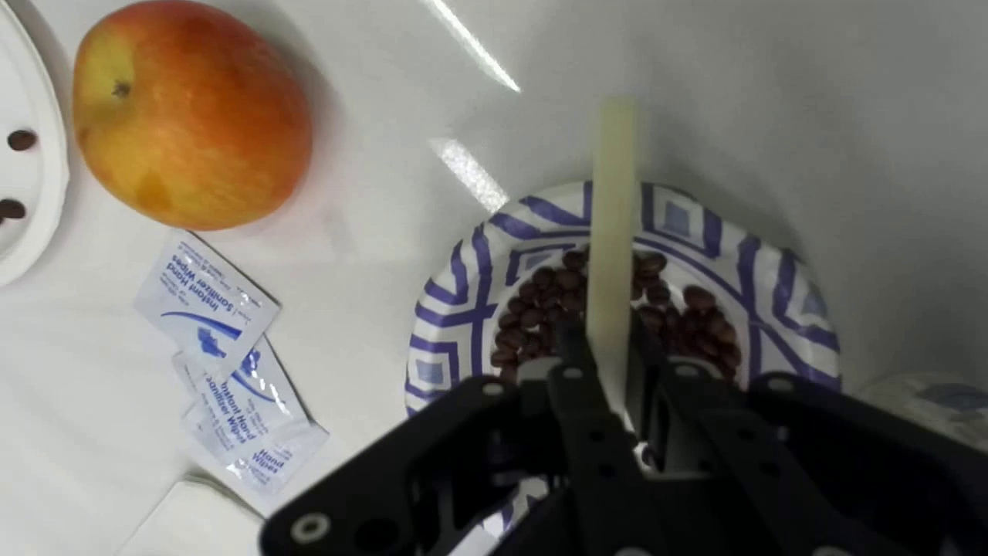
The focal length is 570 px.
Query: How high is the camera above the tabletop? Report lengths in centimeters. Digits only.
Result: 22.2
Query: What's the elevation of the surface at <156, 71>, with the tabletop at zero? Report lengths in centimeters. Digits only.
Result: 6.0
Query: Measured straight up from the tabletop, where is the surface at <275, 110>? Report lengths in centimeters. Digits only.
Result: 3.6
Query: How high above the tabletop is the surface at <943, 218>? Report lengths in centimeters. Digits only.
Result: 0.0
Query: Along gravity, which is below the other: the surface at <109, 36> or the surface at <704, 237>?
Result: surface at <704, 237>
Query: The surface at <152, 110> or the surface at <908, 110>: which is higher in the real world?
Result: surface at <152, 110>
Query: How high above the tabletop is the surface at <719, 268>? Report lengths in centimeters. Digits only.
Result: 2.2
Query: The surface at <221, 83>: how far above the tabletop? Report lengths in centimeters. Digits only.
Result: 5.1
